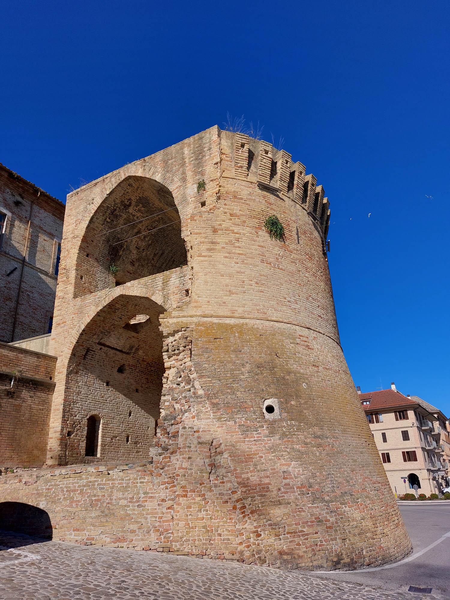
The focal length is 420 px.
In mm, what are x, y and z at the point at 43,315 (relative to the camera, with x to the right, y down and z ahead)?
(-8077, 703, 18875)

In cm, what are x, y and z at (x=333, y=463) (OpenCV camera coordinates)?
(211, 319, 824)

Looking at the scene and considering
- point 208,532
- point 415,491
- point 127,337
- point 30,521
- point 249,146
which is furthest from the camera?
point 415,491

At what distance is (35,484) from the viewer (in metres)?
8.69

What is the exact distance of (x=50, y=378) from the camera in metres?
12.2

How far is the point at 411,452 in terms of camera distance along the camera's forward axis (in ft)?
109

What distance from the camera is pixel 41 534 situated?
818cm

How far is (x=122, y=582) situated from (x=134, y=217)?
11252 millimetres

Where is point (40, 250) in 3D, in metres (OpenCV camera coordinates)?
(-8.53, -2.31, 19.55)

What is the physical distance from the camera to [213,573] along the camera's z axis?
6066mm

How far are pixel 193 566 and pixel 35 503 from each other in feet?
13.1

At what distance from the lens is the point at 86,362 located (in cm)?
1266

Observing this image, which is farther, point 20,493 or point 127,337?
point 127,337

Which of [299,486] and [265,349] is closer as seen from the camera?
[299,486]

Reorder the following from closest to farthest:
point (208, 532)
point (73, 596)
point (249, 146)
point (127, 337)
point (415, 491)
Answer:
point (73, 596) → point (208, 532) → point (249, 146) → point (127, 337) → point (415, 491)

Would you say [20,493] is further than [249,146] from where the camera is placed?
No

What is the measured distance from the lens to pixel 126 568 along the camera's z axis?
5.96 meters

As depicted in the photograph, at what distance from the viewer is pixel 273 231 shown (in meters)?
11.0

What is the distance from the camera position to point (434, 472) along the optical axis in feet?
115

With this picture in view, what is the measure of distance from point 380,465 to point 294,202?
286 inches

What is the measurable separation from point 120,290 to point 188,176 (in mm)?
3659

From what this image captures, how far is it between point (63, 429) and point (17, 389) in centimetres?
163

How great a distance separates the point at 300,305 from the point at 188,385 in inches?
145
